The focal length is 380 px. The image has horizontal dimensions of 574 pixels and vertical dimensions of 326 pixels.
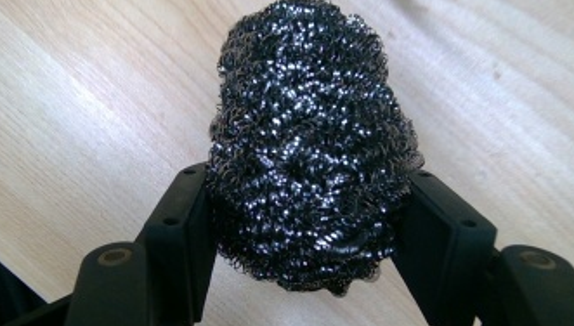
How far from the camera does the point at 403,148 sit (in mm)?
80

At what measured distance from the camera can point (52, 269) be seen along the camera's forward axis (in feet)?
0.553

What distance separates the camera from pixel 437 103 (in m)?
0.162

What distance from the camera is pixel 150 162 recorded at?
0.165 metres

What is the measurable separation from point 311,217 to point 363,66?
3.1 cm

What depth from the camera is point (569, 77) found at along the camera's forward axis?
0.528 feet

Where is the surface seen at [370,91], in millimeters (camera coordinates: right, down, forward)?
(16, -14, 76)

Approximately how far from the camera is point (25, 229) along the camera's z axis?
0.167 metres

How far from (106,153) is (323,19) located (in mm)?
127

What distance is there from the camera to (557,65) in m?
0.160

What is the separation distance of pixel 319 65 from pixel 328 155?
1.7cm

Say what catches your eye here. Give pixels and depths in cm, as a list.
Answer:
- table (35, 101): 16.3 cm
- steel wool scourer (309, 144): 7.1 cm

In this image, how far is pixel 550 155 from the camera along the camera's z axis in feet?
0.537

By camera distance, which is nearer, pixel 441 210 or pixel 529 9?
pixel 441 210

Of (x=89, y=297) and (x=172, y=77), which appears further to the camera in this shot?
(x=172, y=77)

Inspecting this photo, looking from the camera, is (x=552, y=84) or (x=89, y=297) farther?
(x=552, y=84)

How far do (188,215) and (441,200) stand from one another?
0.052 m

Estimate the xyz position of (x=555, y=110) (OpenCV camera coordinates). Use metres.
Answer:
(0.112, -0.022, 0.162)
